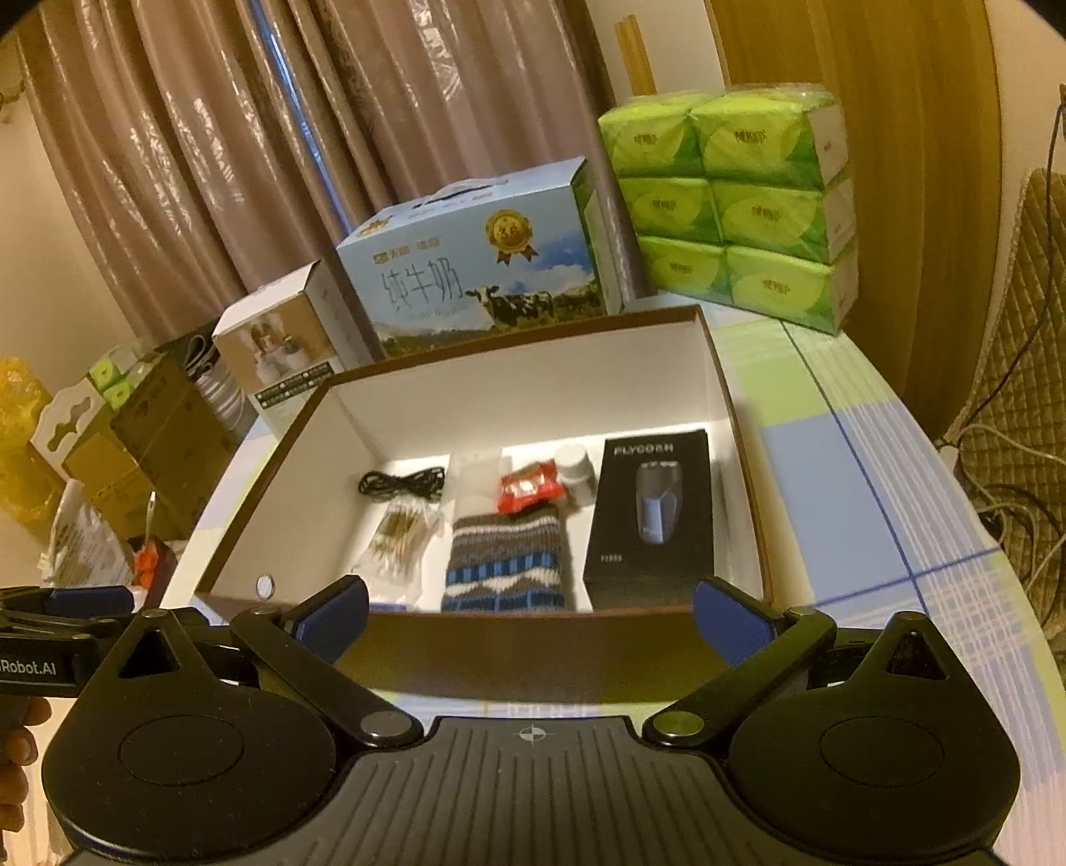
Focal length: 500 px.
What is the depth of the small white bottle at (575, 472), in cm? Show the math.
Physical span: about 5.2 cm
Edges: (566, 444), (586, 506)
Span in pixels = sqrt((586 - 566)^2 + (506 - 444)^2) = 65 px
Depth = focal length * physical span / span in pixels = 500 * 5.2 / 65 = 40.0 cm
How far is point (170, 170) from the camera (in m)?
0.995
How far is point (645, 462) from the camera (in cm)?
34.5
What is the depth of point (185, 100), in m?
0.882
